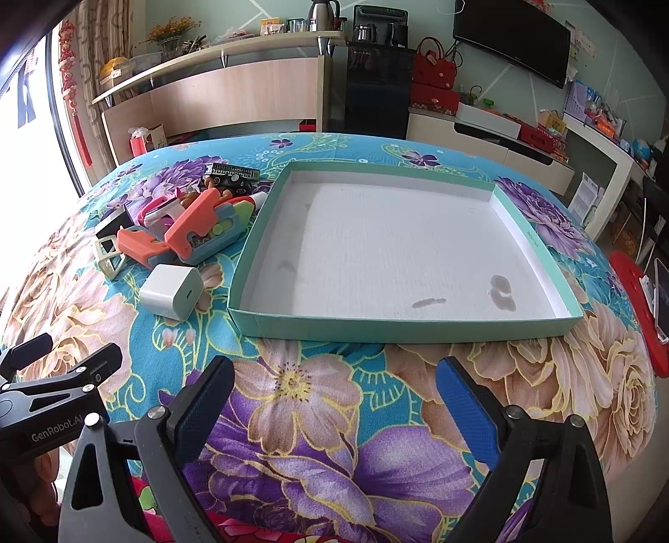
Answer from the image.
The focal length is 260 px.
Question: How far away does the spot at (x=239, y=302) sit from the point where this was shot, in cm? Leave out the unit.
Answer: 17.0

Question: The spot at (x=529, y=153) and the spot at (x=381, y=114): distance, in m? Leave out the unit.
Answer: 0.995

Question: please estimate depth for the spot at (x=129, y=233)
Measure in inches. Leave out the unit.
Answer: 7.7

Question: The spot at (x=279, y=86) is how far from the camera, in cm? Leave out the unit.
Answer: 109.4

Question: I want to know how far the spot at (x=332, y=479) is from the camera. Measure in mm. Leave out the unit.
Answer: 112

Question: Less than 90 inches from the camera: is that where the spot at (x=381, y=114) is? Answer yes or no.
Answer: yes

